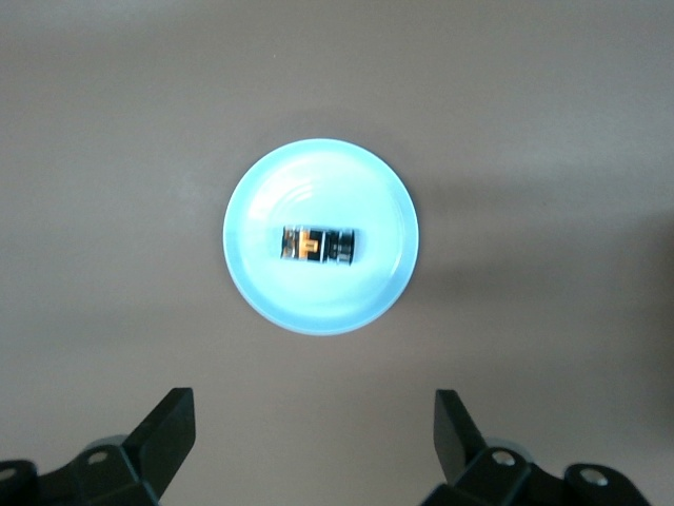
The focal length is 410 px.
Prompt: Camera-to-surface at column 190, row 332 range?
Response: ~0.421 m

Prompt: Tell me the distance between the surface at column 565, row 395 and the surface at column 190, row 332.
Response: ~0.395 m

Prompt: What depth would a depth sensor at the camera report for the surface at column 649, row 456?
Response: ~0.429 m

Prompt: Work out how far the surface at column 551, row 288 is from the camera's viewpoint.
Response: ~0.405 m

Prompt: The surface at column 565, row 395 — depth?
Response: ~0.422 m

